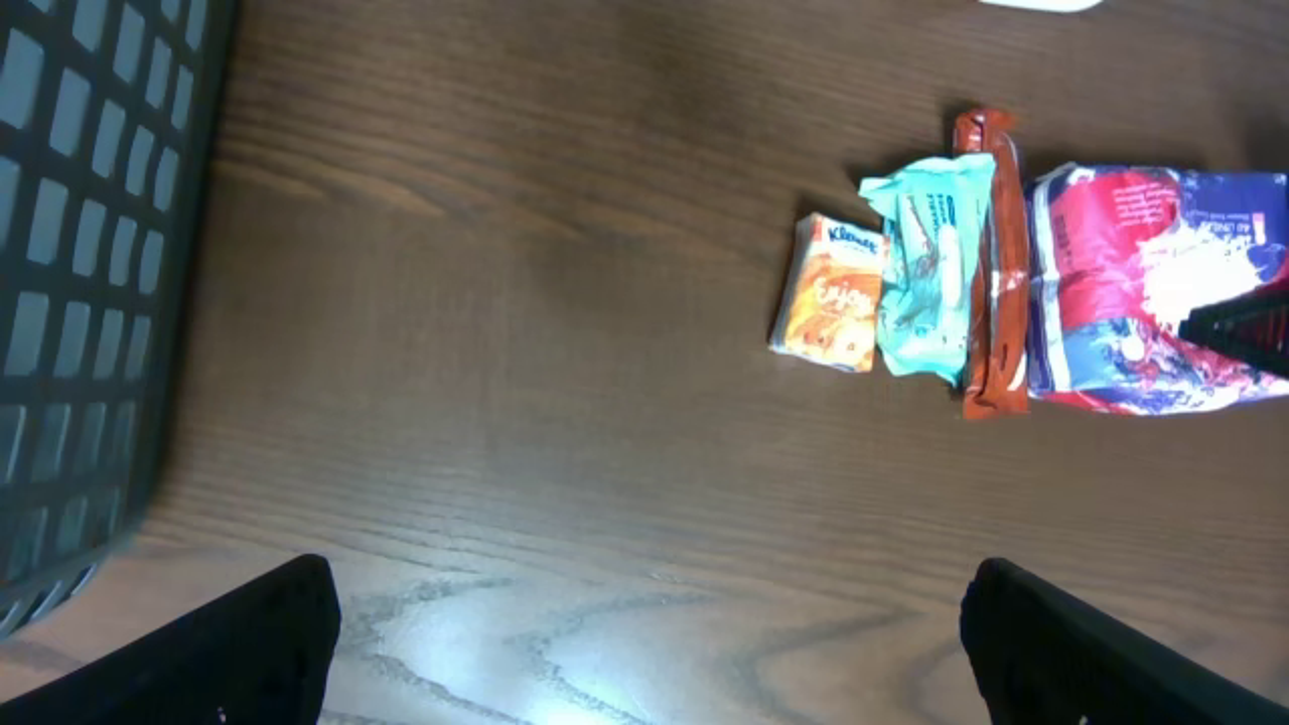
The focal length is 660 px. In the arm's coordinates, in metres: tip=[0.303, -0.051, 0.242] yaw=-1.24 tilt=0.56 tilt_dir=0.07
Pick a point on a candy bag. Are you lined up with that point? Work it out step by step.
Candy bag: at (1161, 240)
Where the gripper would land: (569, 468)
Offset right in the image ≈ 0.293 m
Offset up in the image ≈ 0.120 m
Image right, in the arm's axes = (cos(yaw), sin(yaw)) = (cos(-1.24), sin(-1.24)) = (0.325, -0.946)
Image up, in the arm's axes = (-sin(yaw), cos(yaw)) = (0.946, 0.325)
Move = offset right * image right + offset up * image up = 0.293 * (0.325, -0.946) + 0.120 * (0.946, 0.325) = (0.209, -0.238) m
Target = tip + move = (0.303, -0.051) + (0.209, -0.238) = (0.512, -0.289) m
Length of the move = sqrt(0.209^2 + (-0.238)^2) = 0.317 m
Lined up (within 0.02 m)? 0.317 >= 0.02, so no
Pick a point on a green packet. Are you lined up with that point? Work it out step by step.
Green packet: at (929, 200)
Where the gripper would land: (569, 468)
Offset right in the image ≈ 0.178 m
Offset up in the image ≈ 0.141 m
Image right, in the arm's axes = (cos(yaw), sin(yaw)) = (cos(-1.24), sin(-1.24)) = (0.325, -0.946)
Image up, in the arm's axes = (-sin(yaw), cos(yaw)) = (0.946, 0.325)
Move = offset right * image right + offset up * image up = 0.178 * (0.325, -0.946) + 0.141 * (0.946, 0.325) = (0.191, -0.123) m
Target = tip + move = (0.303, -0.051) + (0.191, -0.123) = (0.494, -0.174) m
Length of the move = sqrt(0.191^2 + (-0.123)^2) = 0.227 m
Lined up (within 0.02 m)? 0.227 >= 0.02, so no
